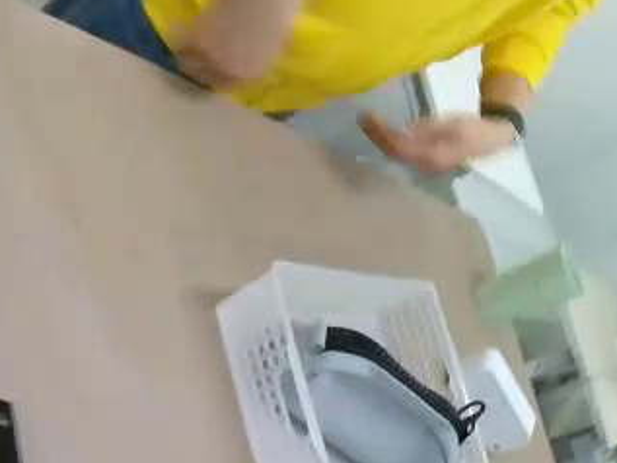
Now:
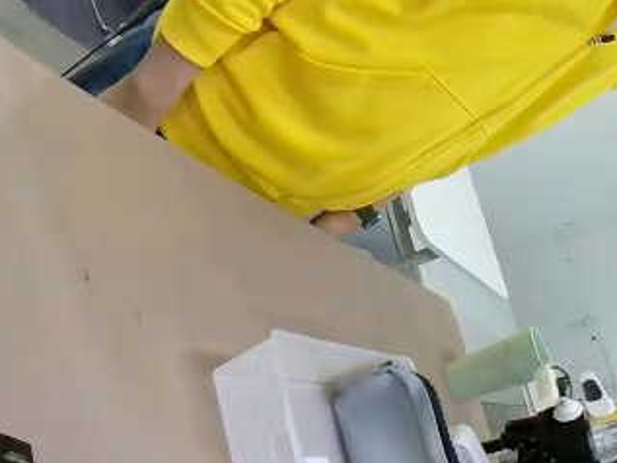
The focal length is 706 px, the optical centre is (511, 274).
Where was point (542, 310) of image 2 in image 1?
[581, 223]
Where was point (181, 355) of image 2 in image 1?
[183, 292]
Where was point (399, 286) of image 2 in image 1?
[423, 208]
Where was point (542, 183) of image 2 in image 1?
[579, 95]
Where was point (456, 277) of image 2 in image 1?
[487, 192]
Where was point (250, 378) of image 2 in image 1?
[253, 312]
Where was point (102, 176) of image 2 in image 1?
[92, 113]
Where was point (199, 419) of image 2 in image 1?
[202, 359]
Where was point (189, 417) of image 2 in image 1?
[191, 358]
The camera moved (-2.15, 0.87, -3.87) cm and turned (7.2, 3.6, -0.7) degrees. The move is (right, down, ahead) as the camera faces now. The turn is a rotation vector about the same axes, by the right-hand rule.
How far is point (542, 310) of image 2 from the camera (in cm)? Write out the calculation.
In image 1: (581, 223)
Lens distortion: small
Without the rotation = (581, 223) rotated by (-7.2, -3.6, 0.7) degrees = (536, 312)
Disparity in x = 536 - 542 = -6 px, too small to triangulate
Depth by eye ≈ 308.1 cm
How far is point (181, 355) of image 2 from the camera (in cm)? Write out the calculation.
In image 1: (183, 292)
Lens distortion: too large to triangulate
Depth by eye ≈ 52.4 cm
